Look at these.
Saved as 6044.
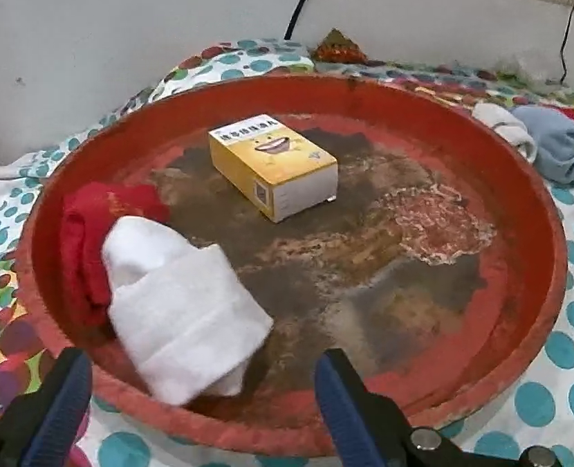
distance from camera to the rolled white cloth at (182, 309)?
13.8 cm
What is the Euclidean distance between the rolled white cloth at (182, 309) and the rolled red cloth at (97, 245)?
5.4 cm
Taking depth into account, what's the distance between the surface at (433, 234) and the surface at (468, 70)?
30.6 cm
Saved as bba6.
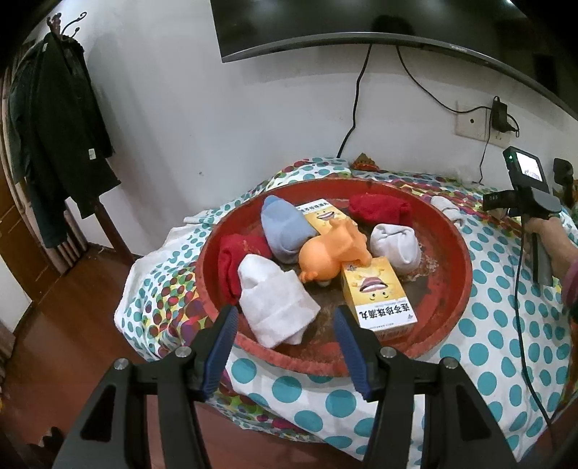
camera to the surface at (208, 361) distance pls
7.3 cm
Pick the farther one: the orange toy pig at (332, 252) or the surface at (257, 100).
The surface at (257, 100)
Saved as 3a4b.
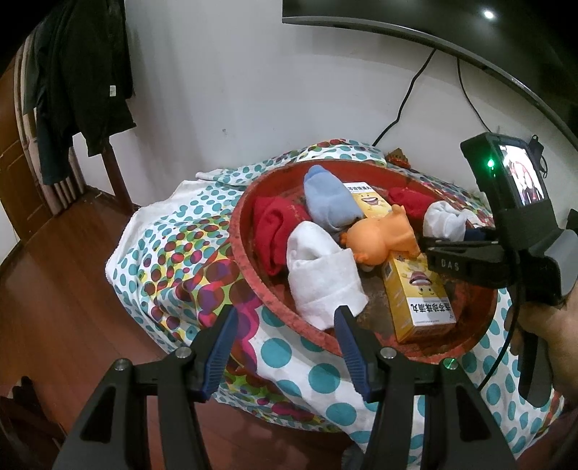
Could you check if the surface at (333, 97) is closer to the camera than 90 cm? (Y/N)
Y
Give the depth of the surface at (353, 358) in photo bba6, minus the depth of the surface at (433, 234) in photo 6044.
-15.3 cm
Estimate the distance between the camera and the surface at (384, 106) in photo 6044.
31.7 cm
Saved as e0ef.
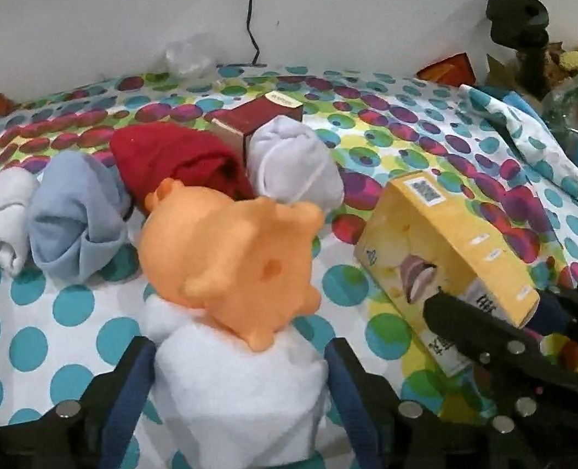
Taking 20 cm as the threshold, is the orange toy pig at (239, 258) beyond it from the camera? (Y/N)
N
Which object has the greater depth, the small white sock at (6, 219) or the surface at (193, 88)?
The surface at (193, 88)
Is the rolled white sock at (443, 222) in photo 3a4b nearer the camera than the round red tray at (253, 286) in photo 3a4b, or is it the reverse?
The round red tray
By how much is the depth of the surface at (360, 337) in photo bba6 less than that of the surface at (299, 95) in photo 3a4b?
32.7 cm
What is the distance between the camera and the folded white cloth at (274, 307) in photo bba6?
15.1 cm
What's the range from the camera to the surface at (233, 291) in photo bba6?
18.9 cm
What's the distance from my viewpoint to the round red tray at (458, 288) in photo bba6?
15.2 cm
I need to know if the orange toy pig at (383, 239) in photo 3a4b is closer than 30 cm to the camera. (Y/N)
Y
